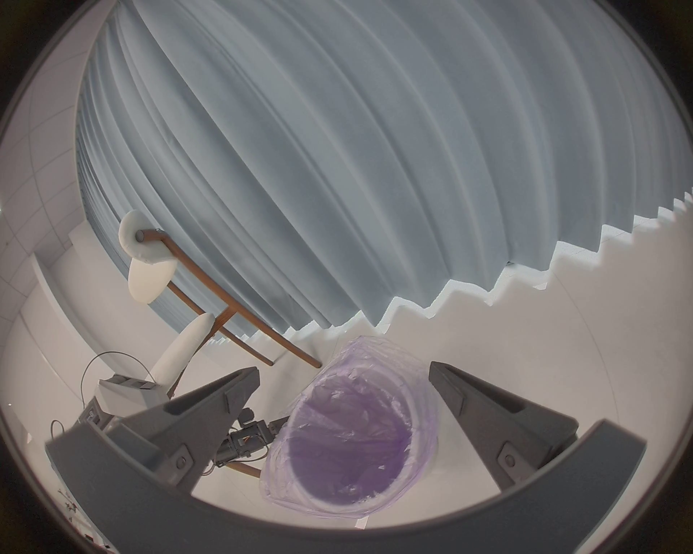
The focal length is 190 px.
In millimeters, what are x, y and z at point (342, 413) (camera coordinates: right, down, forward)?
(-6, 236, 283)

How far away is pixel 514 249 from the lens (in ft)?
1.39

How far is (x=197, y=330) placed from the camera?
1.287 ft

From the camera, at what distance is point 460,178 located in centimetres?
30.9

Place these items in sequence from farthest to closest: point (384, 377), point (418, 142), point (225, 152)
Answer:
point (225, 152) > point (418, 142) > point (384, 377)

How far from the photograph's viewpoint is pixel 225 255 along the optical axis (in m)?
0.66

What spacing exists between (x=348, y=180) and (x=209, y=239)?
0.65 meters

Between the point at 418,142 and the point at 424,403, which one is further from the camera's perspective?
the point at 418,142

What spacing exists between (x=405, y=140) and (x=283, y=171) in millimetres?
304

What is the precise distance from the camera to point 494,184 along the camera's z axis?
1.116 ft

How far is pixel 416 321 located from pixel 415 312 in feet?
0.12

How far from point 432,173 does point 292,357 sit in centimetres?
86.5

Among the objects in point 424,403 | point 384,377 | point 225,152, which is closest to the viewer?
point 424,403

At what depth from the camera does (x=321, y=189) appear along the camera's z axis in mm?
485

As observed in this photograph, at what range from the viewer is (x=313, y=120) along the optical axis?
0.31 m

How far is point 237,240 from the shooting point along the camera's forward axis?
0.64 metres

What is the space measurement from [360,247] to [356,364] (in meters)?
0.37

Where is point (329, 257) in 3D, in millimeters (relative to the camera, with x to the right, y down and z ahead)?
(-46, -57, 511)

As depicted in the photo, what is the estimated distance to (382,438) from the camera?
9.94 inches

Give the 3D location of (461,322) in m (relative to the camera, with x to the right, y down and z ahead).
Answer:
(0.325, 0.126, 0.467)

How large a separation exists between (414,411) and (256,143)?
0.62 meters

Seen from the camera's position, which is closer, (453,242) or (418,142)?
(418,142)

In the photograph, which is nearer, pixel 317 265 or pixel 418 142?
pixel 418 142
